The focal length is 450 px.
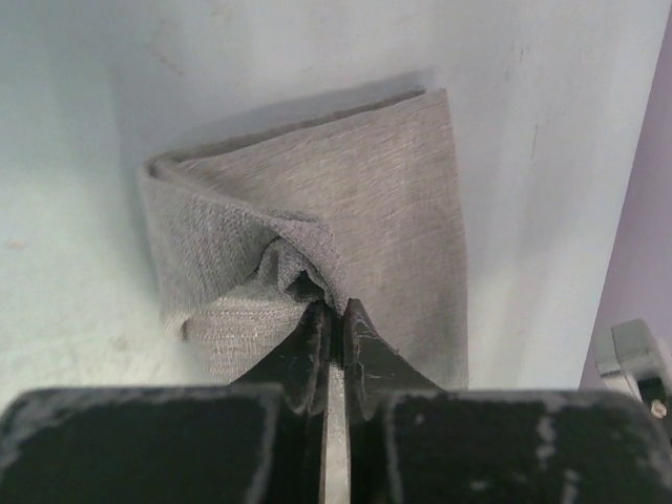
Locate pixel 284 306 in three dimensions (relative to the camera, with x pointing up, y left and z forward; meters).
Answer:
(-0.017, 0.017, 0.146)

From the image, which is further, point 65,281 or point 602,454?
point 65,281

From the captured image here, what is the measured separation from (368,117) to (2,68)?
0.461 feet

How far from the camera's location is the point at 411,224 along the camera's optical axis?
0.25m

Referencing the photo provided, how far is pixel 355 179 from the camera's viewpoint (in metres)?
0.22

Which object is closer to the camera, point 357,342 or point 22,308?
point 357,342

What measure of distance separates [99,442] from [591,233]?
533 mm

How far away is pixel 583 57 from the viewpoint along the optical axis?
36.0 cm

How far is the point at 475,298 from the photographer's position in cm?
35.1

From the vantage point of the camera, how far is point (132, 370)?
0.601 ft

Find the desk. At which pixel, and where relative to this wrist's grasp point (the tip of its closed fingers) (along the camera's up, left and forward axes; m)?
(4, 210), offset (0.031, 0.105, -0.007)

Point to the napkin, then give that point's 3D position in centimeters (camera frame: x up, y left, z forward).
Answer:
[371,201], at (2.6, -1.8, 22.9)

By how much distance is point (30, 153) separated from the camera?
5.62 inches

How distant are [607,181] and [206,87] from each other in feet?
1.46

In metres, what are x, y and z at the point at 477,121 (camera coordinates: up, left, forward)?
(0.085, -0.092, 0.290)

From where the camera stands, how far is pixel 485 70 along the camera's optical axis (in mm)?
282

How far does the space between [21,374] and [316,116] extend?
0.15m

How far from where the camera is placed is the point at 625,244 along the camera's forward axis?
0.56 meters
